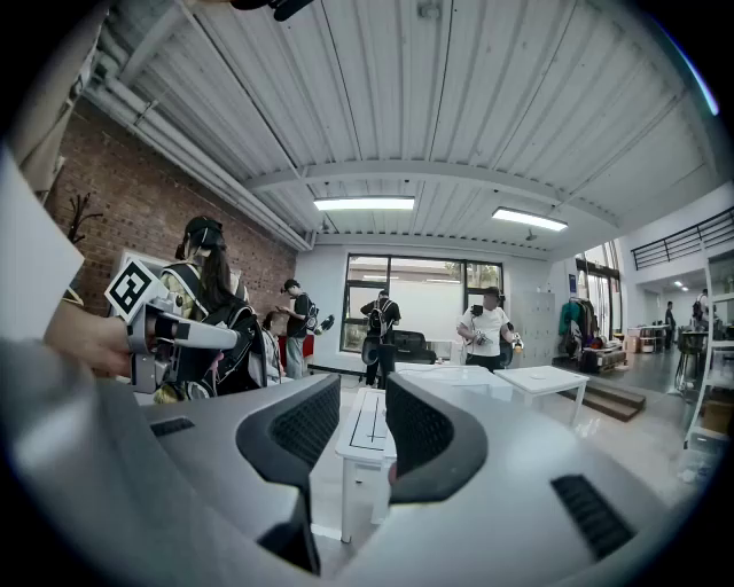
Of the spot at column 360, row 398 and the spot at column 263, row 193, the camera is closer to the spot at column 360, row 398.
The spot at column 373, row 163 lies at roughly 1.60 m from the camera.
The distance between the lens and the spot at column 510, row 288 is 3.06 m.
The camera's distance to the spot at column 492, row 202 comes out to 1.97 m.
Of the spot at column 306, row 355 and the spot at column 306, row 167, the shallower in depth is the spot at column 306, row 167.
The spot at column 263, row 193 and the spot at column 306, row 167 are 0.99 m apart.
